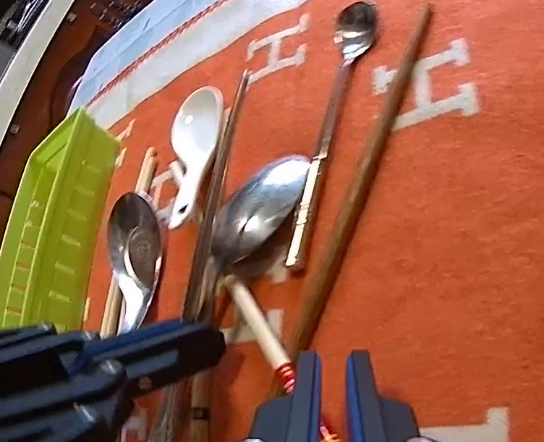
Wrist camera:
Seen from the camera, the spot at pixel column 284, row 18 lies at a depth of 26.3cm.
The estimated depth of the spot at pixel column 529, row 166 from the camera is 13.0cm.
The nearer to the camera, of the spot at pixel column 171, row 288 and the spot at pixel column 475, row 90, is the spot at pixel column 475, row 90.
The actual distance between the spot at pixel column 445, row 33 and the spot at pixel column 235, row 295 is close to 14.9cm.
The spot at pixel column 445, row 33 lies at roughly 17.6cm from the camera.
